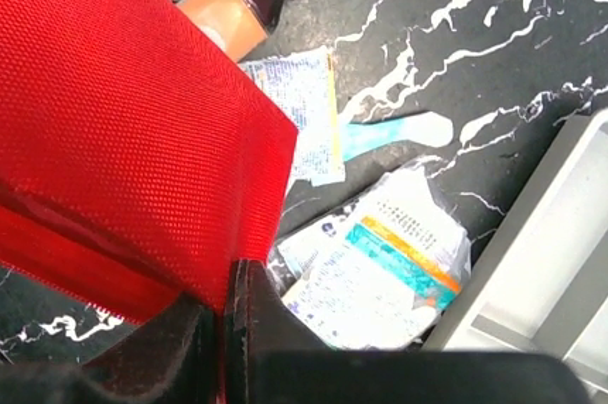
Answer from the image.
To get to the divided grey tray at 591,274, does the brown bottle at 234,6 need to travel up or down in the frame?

down

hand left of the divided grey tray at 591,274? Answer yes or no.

yes

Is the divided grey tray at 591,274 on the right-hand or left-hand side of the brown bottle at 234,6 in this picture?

right

